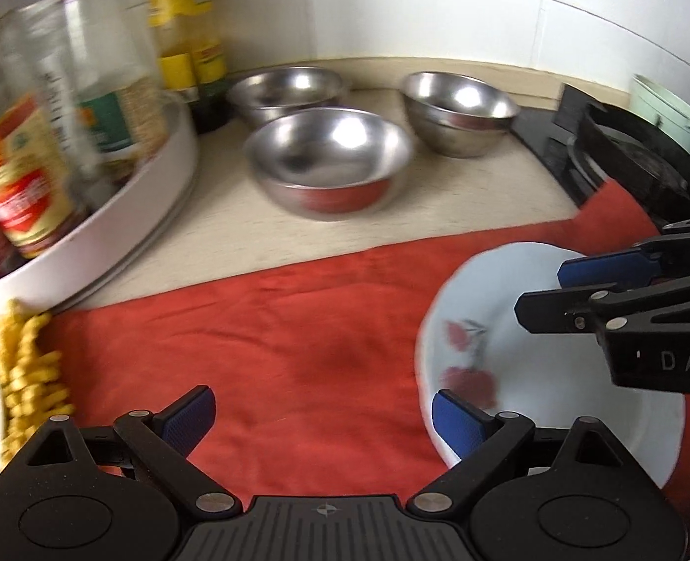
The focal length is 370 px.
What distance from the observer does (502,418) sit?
0.10 m

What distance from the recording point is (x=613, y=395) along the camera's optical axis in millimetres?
166

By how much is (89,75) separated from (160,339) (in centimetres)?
18.9

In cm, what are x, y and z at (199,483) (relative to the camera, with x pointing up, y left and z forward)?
(-4.1, 2.9, 6.2)

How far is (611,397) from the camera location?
0.543ft

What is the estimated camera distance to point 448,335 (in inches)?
7.17

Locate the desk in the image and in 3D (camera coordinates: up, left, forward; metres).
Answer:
(465, 187), at (0.081, -0.105, 0.302)

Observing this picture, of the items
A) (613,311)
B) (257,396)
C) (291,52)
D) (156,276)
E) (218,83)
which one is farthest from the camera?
(291,52)

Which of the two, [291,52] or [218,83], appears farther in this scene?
[291,52]

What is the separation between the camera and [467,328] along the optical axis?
18.6 cm

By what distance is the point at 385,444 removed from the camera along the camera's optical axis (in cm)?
16.7

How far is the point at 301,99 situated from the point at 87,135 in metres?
0.22

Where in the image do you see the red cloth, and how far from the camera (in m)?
[278, 340], 0.207 m

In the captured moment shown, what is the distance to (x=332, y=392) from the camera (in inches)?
7.30

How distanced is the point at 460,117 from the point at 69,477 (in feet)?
1.06

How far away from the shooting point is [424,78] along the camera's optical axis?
328mm

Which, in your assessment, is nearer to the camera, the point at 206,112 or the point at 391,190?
the point at 391,190

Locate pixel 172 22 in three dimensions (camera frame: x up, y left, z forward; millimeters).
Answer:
(254, 160, 263)

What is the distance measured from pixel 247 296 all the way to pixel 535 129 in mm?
383

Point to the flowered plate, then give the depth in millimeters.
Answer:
[549, 370], 183 millimeters
